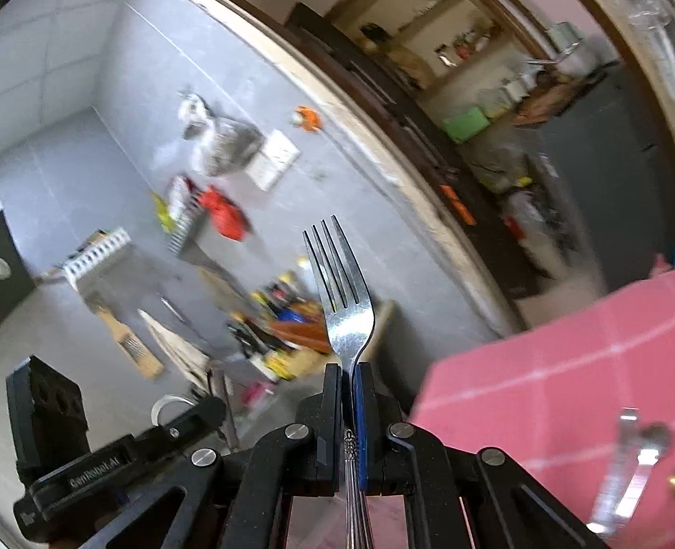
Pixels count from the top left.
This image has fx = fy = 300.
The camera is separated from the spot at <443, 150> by 129.6 centimetres.
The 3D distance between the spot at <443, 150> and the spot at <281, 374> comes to 120.8 centimetres.
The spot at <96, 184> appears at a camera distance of 86.6 centimetres.
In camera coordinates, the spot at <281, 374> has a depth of 86.8 centimetres.
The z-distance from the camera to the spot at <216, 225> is 85.4 centimetres.
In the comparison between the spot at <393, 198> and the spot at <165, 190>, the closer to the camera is the spot at <393, 198>.
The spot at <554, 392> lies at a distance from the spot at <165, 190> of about 126.2 centimetres.
